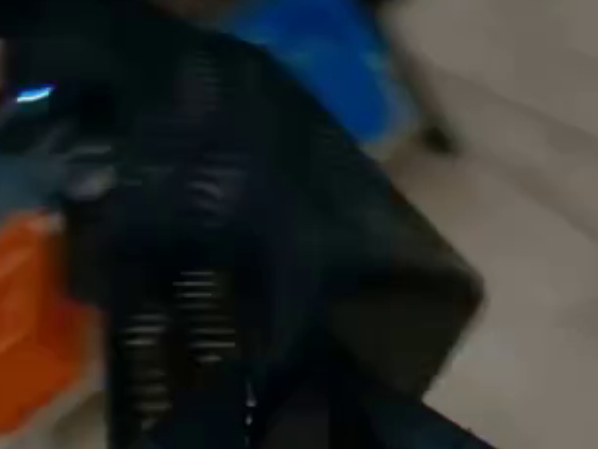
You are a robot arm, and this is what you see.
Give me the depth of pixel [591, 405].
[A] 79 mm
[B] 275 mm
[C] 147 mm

B

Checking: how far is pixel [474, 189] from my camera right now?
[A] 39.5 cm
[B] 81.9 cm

A

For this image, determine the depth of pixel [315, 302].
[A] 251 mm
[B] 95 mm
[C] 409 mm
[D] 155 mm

B

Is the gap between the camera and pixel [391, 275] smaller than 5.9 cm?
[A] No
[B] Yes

A

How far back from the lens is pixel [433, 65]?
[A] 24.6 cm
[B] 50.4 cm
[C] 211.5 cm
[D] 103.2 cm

B

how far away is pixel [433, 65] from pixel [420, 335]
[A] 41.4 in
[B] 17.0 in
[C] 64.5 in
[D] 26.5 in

B

